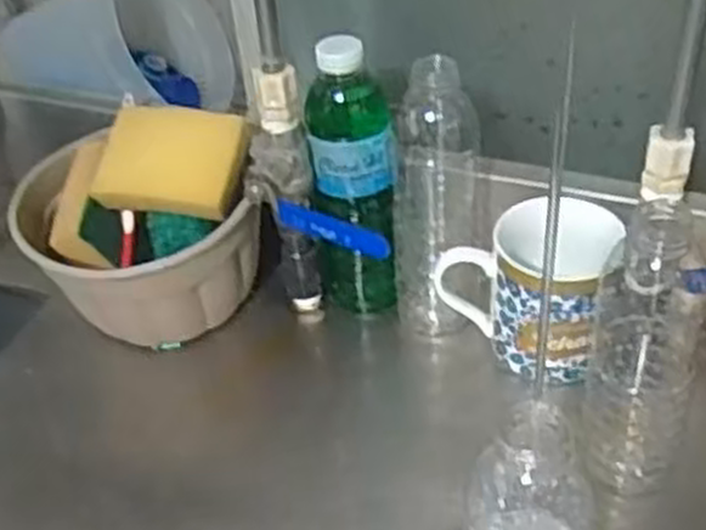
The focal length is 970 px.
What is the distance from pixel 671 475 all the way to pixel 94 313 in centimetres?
42.0

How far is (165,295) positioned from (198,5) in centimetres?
30.8

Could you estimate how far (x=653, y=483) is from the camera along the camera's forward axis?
2.008 ft

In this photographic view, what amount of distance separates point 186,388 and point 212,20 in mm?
333

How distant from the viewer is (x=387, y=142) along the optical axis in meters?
0.657

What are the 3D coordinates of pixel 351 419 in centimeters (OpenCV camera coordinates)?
(-0.1, 12.7, 79.8)

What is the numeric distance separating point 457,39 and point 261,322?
0.882 feet

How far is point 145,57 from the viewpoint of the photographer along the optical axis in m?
0.895

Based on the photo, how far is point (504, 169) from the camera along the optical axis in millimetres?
693

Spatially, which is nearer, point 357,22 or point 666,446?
point 666,446

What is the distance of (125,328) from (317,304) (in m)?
0.144

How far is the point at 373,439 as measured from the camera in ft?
2.619

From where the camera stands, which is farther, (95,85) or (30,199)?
(95,85)

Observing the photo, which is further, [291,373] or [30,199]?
[291,373]

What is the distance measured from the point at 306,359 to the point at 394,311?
0.293ft

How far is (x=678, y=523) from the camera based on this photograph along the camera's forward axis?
603 millimetres

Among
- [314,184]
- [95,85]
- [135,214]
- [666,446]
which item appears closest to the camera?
[666,446]

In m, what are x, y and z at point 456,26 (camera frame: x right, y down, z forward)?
(0.080, -0.184, 0.749)

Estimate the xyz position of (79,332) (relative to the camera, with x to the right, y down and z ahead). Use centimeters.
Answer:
(-20.4, 5.1, 73.7)

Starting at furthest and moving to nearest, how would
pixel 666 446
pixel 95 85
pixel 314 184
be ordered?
pixel 95 85
pixel 314 184
pixel 666 446

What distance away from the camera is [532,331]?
0.641m

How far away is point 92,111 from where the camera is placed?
32.91 inches

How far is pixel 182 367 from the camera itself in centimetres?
76.8
